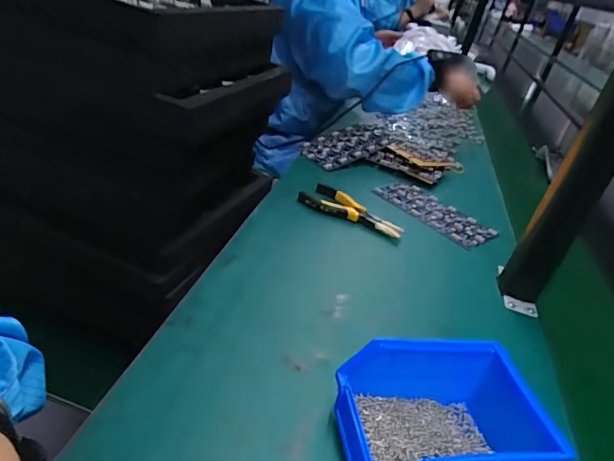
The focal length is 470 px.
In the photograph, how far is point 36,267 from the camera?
603 mm

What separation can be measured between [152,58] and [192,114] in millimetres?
62

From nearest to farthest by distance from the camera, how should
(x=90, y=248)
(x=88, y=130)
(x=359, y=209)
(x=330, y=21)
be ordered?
(x=88, y=130) → (x=90, y=248) → (x=359, y=209) → (x=330, y=21)

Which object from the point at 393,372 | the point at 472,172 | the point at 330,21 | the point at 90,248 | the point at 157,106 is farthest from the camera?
the point at 472,172

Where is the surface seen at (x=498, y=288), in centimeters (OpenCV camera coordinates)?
(25.3, 7.6, 61.4)

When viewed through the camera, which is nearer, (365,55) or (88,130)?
(88,130)

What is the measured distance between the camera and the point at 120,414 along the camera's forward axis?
33.7 cm

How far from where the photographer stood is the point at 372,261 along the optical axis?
2.032 feet

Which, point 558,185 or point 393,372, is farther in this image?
point 558,185

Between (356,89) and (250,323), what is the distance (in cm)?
60.4

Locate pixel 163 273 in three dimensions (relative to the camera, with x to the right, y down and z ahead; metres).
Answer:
(-0.173, 0.051, 0.561)

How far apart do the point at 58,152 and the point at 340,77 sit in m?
0.548

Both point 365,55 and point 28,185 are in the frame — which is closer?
point 28,185

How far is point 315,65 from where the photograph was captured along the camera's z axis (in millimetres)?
915

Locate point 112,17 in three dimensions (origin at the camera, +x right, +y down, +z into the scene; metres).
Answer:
(-0.175, -0.191, 0.420)

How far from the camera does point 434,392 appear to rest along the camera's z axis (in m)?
0.407

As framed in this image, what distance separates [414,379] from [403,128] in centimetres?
80.9

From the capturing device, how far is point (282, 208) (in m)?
0.676

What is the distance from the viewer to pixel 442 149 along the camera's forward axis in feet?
3.485

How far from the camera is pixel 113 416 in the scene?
33.3 cm

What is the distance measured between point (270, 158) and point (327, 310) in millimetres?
639

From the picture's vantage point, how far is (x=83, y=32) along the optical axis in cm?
45.3

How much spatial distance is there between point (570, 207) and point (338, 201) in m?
0.304
